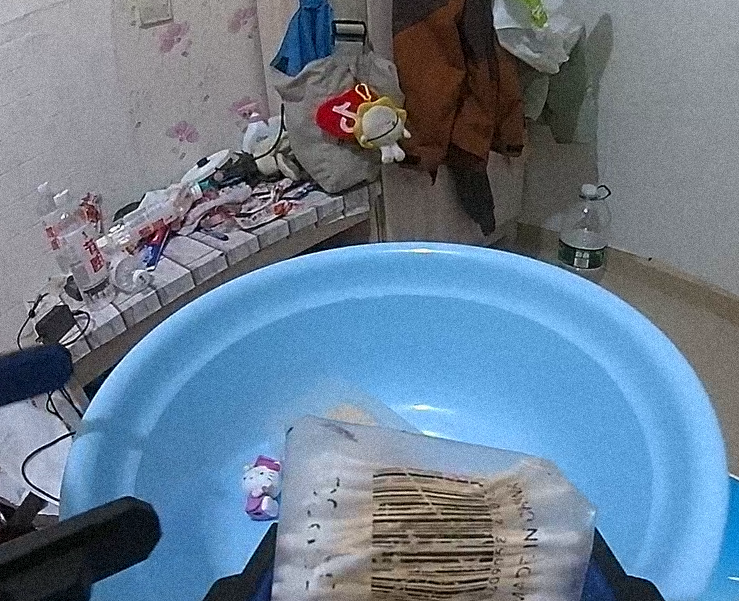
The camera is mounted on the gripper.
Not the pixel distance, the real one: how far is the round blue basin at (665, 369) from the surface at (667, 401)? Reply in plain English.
The vector from the round blue basin at (665, 369) to the surface at (667, 401) has a length of 1.5 centimeters.
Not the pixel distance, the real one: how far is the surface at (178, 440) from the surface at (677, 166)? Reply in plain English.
A straight line from the surface at (178, 440) to the surface at (677, 166) would be 148.3 centimeters long.
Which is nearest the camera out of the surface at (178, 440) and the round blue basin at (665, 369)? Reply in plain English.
Between the surface at (178, 440) and the round blue basin at (665, 369), the one more in the foreground is the round blue basin at (665, 369).
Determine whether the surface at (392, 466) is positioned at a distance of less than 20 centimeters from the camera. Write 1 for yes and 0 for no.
1
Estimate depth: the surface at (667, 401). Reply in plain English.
The depth of the surface at (667, 401) is 15.8 centimeters.
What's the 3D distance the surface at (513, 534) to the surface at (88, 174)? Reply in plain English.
Measured point to point, the surface at (513, 534) and the surface at (88, 174) are 121.5 centimeters apart.
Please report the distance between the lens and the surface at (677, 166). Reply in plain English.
Relative to the camera, the surface at (677, 166) sits at a depth of 119.3 centimeters.
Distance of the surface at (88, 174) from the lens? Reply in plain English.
Measured from the camera, the surface at (88, 174) is 99.5 centimeters away.
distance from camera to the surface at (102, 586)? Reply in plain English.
The camera is separated from the surface at (102, 586) by 11.3 centimeters.
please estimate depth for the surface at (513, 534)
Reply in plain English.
Measured from the camera, the surface at (513, 534) is 8.5 centimeters away.
